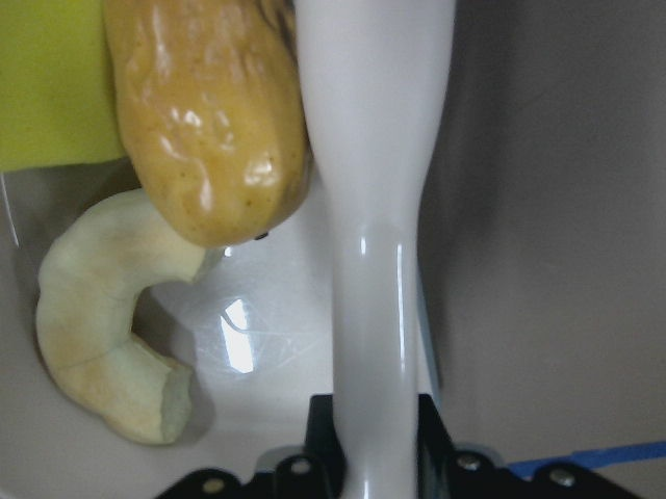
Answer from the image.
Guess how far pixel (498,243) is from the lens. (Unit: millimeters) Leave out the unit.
205
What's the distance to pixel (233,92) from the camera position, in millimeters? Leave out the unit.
129
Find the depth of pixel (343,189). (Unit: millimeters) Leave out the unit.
126
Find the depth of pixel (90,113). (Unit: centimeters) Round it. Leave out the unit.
16
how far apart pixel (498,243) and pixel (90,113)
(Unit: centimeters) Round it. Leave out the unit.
16
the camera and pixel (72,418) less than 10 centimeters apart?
No.
